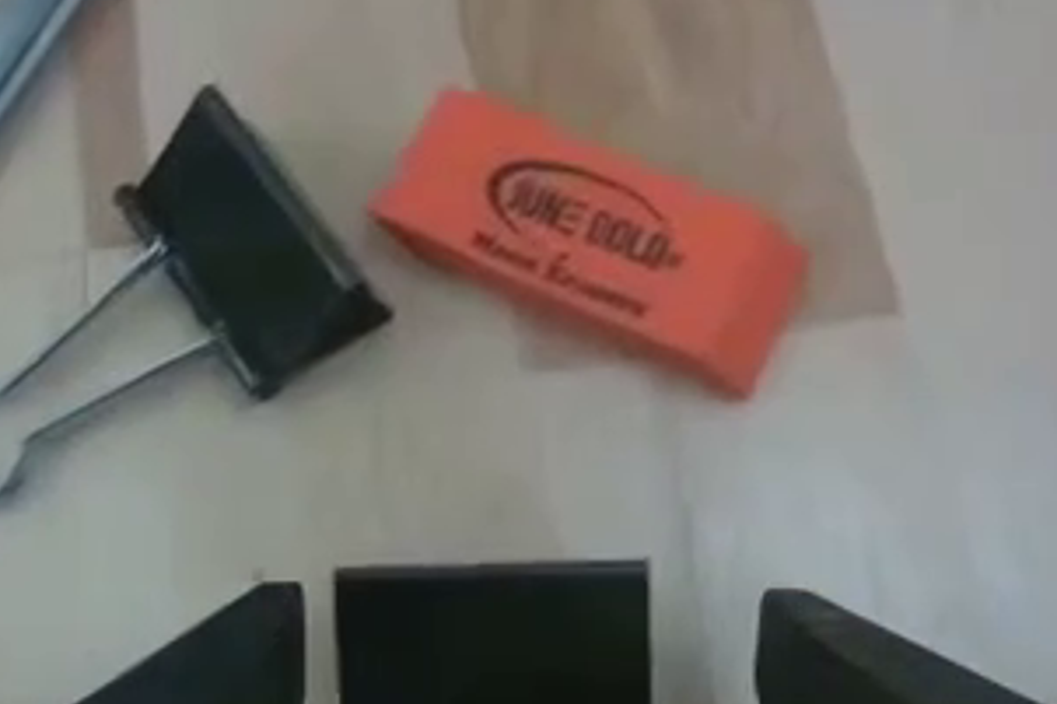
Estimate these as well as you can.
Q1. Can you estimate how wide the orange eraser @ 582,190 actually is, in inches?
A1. Approximately 0.8 inches.

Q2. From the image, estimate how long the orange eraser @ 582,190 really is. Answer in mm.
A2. Somewhere around 51 millimetres.

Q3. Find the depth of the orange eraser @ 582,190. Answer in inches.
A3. About 5.4 inches from the camera.

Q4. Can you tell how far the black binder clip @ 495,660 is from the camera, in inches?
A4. Looks like 4.6 inches.

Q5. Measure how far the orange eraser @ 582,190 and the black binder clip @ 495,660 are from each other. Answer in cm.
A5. Roughly 5.7 centimetres.

